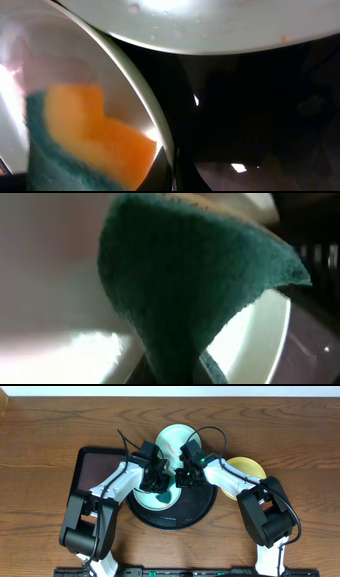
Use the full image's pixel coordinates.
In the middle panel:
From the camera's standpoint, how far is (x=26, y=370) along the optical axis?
103 mm

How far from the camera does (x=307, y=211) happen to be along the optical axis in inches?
2.91

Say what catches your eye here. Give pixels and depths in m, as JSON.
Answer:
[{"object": "sponge", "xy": [191, 280], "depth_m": 0.075}]

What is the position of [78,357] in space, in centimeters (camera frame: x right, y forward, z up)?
(-3.9, 10.9, -2.9)

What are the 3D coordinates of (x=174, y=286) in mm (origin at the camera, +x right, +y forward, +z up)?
(1, 76, 1)

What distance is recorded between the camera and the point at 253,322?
136 mm

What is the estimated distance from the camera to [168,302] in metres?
0.077

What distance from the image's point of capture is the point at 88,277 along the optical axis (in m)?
0.099

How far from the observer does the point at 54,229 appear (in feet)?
0.288

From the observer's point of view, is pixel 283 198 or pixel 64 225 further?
pixel 283 198

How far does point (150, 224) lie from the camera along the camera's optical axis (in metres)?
0.070

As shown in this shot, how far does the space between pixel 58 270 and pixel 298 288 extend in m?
0.088

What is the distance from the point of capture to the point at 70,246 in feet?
0.302

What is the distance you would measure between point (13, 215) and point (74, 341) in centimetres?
5.4

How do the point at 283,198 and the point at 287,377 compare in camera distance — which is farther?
the point at 287,377

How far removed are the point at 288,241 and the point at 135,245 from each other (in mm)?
53

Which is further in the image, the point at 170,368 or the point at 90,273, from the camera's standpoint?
the point at 90,273

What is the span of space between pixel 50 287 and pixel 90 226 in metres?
0.028
